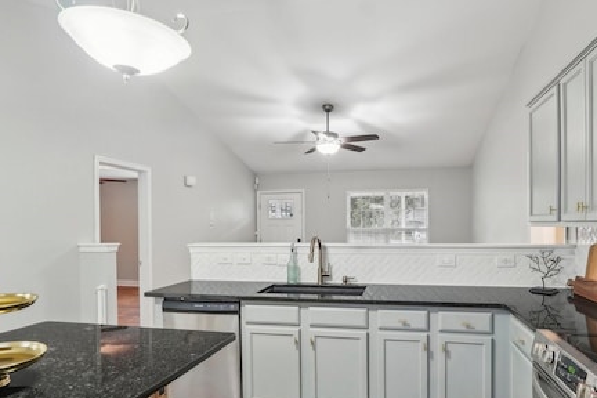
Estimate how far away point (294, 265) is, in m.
3.070
